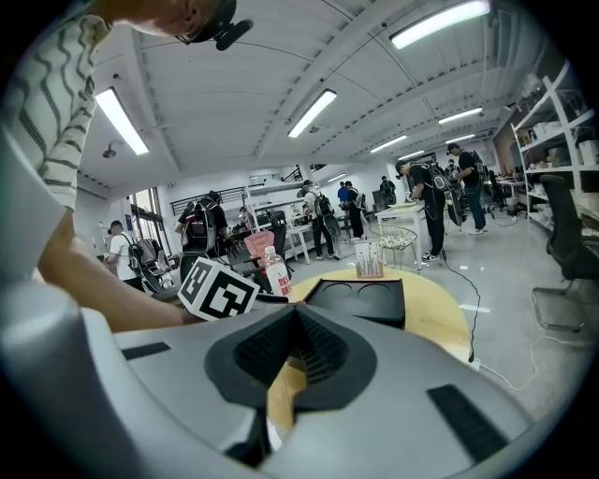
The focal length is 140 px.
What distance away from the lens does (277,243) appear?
5.062 ft

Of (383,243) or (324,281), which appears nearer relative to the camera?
(324,281)

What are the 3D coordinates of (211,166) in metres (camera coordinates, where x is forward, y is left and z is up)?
(2.839, 2.064, 1.681)

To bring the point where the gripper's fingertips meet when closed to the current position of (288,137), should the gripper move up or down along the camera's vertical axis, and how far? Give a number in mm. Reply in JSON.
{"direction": "up", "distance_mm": 2409}

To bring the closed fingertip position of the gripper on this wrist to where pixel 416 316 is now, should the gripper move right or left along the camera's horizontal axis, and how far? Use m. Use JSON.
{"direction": "right", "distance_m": 0.298}

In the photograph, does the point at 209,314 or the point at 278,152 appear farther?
the point at 278,152

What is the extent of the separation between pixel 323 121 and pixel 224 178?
4642mm

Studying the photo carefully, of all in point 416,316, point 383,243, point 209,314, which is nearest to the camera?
point 209,314

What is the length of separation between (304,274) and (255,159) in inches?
120.70

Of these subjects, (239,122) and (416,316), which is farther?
(239,122)

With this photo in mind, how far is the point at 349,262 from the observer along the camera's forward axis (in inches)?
96.39

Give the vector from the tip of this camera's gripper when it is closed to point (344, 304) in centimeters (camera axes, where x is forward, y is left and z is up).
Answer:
(20.8, -11.8, -11.1)

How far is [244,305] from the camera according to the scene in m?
0.165

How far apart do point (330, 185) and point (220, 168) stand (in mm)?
3788

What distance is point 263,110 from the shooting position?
1.851m

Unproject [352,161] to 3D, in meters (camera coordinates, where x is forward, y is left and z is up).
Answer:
(4.671, -1.966, 2.786)

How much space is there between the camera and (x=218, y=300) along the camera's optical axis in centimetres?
14.5

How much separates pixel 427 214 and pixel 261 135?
3275 millimetres

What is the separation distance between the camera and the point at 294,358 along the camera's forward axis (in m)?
0.218

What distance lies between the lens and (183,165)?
8.206 ft

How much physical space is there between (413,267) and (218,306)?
7.530 feet

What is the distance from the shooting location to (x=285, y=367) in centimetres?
23.5

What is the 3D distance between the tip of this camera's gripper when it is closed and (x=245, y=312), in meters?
0.096

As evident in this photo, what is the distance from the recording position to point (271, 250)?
42.9 cm

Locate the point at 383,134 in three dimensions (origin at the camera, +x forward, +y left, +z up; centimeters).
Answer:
(335.0, -255.1, 311.3)

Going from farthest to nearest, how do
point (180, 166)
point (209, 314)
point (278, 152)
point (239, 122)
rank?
point (278, 152)
point (180, 166)
point (239, 122)
point (209, 314)

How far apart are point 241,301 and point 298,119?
9.383 ft
